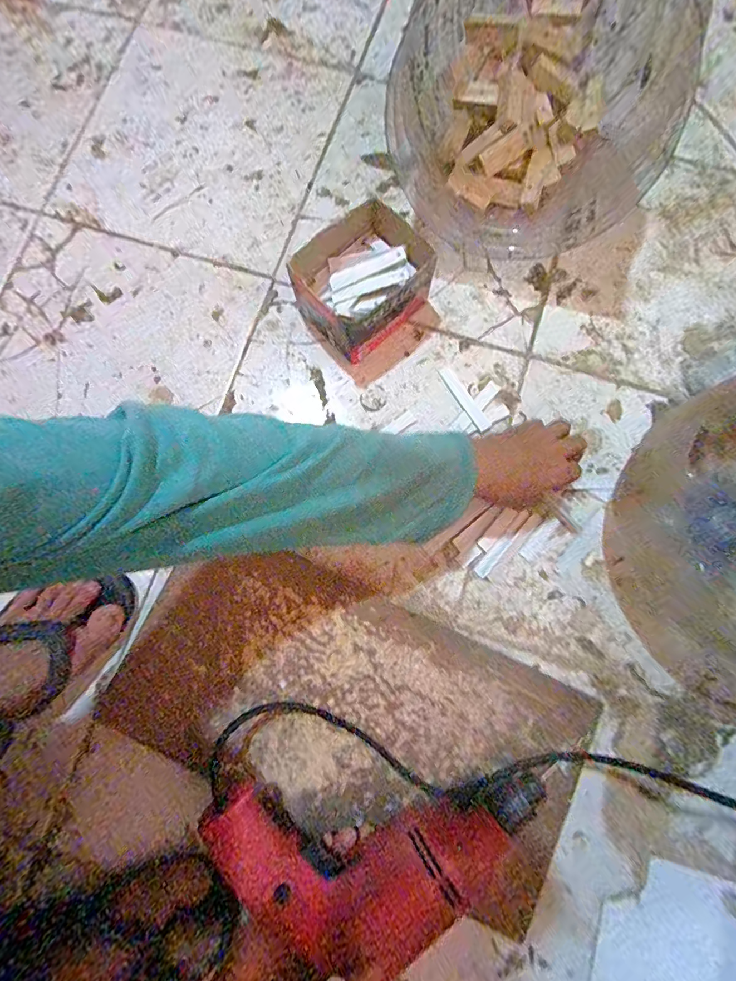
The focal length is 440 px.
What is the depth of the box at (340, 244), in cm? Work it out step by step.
Opposite edges: (308, 327), (416, 232)
Actual span ≈ 14.9 cm
Span in pixels = √((416 − 308)² + (327 − 232)²) = 144 px
Depth = focal length × actual span / span in pixels = 440 × 14.9 / 144 = 45.5 cm
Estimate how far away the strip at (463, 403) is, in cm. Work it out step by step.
Opposite edges: (445, 368), (485, 430)
Actual span ≈ 7.9 cm
Span in pixels = √((485 − 445)² + (430 − 368)²) = 74 px
Depth = focal length × actual span / span in pixels = 440 × 7.9 / 74 = 47.0 cm
